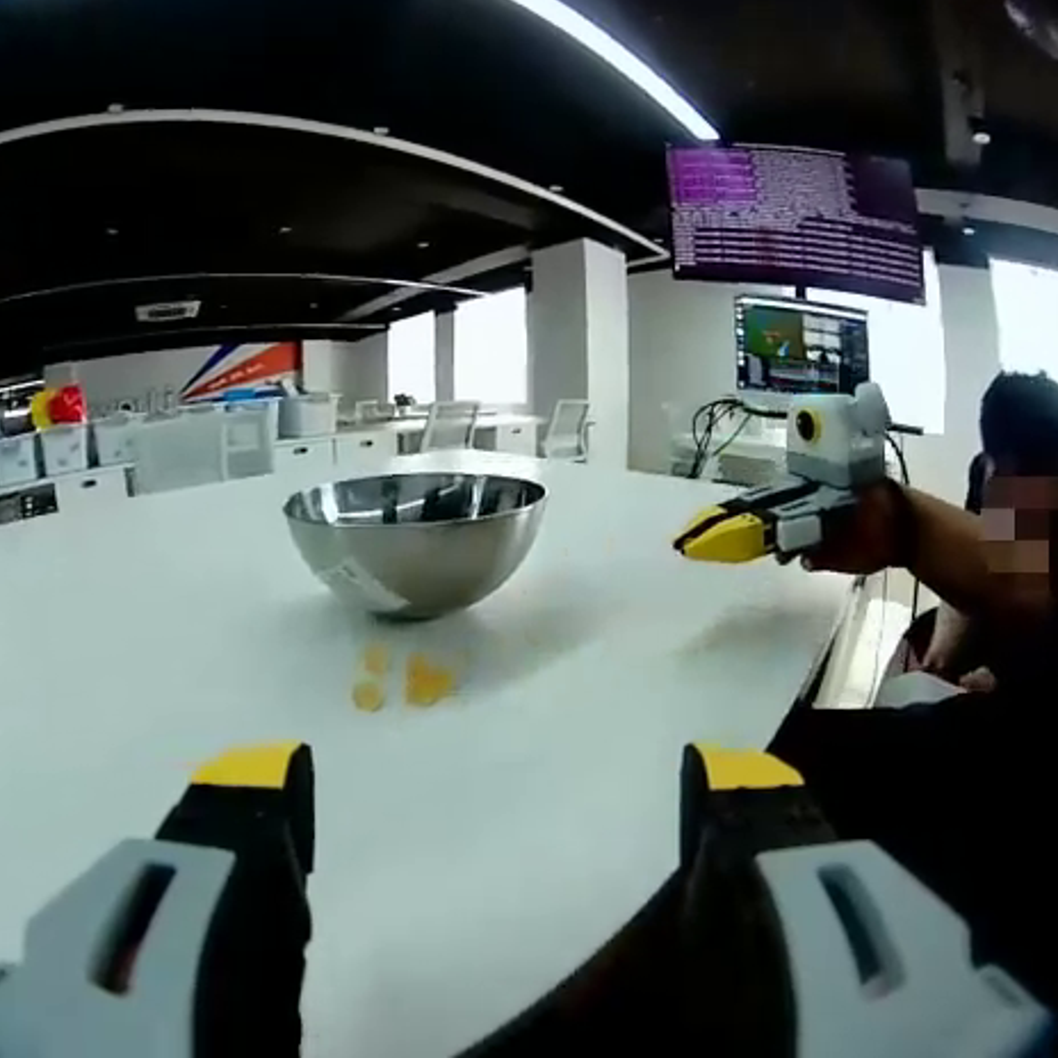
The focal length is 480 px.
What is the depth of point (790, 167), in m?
0.710
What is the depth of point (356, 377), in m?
6.187
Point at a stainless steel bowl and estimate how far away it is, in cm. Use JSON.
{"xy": [409, 543], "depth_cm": 27.7}
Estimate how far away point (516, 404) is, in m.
5.472
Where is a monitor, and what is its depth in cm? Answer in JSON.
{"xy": [794, 345], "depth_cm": 87.7}
